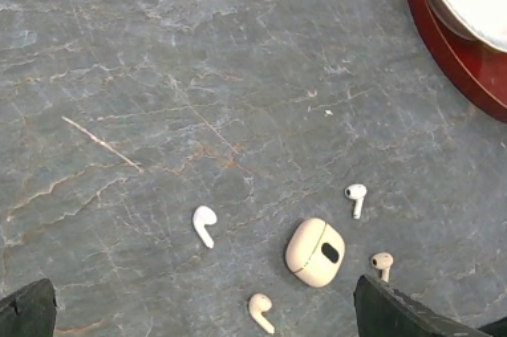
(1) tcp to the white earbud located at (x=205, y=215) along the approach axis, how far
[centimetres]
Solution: 17.3 cm in the pointing direction.
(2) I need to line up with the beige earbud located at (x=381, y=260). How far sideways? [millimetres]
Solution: 152 mm right, approximately.
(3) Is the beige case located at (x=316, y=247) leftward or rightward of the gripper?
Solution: From what I can see, right.
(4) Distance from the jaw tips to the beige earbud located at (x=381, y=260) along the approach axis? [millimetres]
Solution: Close to 184 mm.
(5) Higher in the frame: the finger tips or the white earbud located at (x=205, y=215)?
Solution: In the frame, the white earbud located at (x=205, y=215) appears higher than the finger tips.
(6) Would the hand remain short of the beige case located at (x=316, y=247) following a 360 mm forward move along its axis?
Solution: No
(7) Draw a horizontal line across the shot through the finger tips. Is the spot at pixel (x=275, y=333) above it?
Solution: No.
